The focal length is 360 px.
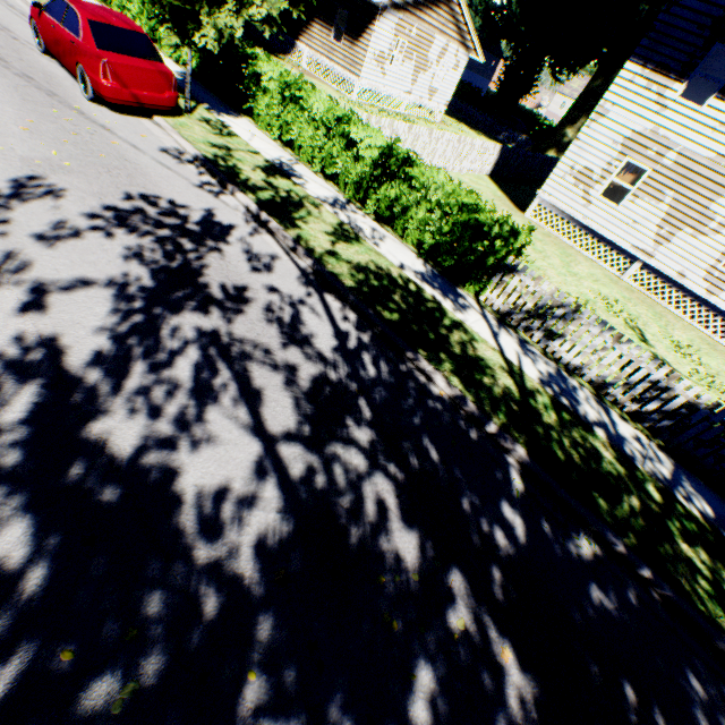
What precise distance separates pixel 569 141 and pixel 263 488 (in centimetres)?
3801

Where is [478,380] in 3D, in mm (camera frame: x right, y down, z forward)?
(2067, 313, 6453)

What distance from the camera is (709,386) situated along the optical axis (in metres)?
10.4

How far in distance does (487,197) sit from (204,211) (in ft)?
46.0

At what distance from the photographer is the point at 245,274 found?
6.32m

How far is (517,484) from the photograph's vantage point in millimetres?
5227

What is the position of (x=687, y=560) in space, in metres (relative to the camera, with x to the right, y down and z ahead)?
(4.68, 2.85, 5.23)

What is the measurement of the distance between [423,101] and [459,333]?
26.0 metres

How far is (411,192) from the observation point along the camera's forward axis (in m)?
9.90

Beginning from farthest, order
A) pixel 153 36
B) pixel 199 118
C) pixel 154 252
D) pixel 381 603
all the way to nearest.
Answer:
pixel 153 36, pixel 199 118, pixel 154 252, pixel 381 603

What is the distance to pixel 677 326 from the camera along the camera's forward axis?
1351 cm

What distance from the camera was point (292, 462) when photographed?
4188 millimetres

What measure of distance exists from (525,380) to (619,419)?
7.09 feet

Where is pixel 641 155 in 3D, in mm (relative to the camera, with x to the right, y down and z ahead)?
(10483, -7762, 13609)

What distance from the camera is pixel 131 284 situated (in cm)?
520

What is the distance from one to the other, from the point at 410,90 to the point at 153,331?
27.4m

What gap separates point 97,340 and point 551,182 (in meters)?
17.8

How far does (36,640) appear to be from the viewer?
2551 mm

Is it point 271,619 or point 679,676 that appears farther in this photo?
point 679,676

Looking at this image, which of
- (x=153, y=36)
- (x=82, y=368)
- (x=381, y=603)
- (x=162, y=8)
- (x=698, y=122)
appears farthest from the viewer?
(x=153, y=36)

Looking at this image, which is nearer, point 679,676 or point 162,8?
point 679,676

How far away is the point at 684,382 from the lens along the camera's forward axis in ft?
22.2
